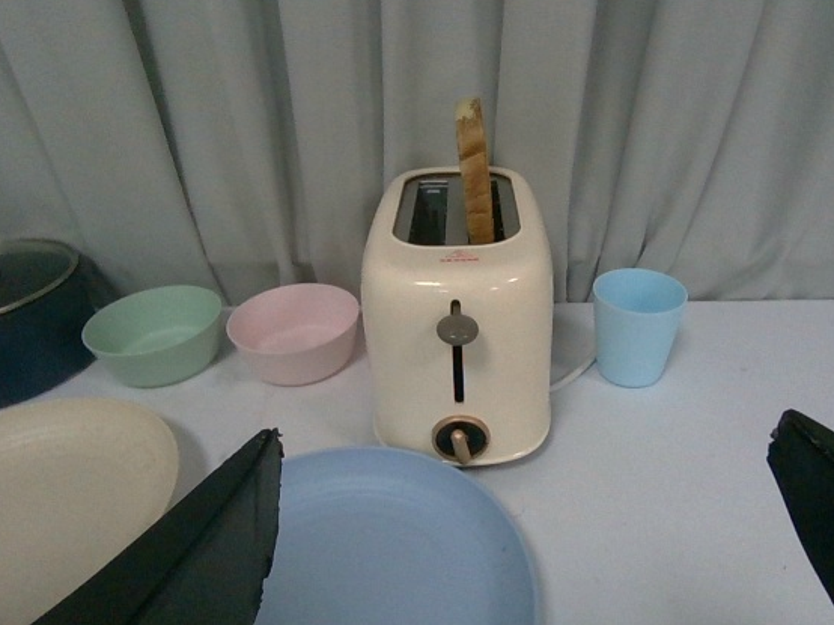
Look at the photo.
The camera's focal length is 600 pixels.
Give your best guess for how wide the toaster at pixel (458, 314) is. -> 12.1 centimetres
